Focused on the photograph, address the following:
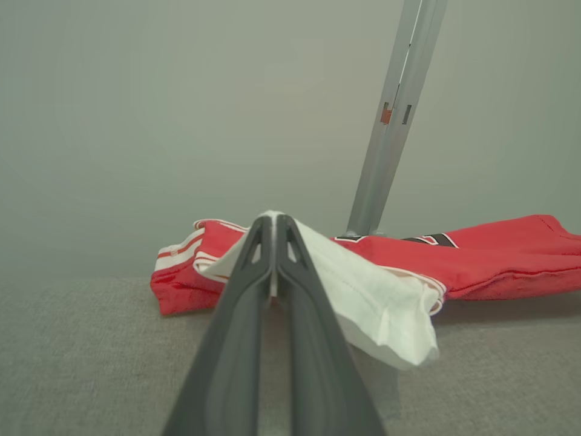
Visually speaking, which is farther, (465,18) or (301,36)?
(465,18)

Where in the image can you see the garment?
[488,255]

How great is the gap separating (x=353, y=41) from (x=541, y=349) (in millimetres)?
451

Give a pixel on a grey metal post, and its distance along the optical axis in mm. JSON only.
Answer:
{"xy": [392, 122], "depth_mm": 547}

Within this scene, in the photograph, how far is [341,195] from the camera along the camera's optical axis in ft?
1.93

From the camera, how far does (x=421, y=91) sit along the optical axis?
535 millimetres

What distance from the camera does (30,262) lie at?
1.537ft

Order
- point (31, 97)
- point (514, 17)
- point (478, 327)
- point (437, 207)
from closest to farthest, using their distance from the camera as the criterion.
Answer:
point (478, 327) < point (31, 97) < point (514, 17) < point (437, 207)

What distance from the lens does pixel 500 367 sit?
21.4cm

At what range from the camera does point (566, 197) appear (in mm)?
767

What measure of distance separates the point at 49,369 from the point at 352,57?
1.724ft

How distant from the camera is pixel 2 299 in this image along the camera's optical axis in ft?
0.64

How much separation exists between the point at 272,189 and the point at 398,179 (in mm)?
260

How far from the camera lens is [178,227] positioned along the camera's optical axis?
0.52 meters

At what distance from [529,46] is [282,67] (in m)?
0.47

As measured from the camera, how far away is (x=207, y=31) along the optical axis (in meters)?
0.40

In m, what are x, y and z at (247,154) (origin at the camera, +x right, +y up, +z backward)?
(-0.074, 0.108, -0.496)

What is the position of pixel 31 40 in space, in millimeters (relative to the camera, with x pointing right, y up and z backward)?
(-340, 234, -339)
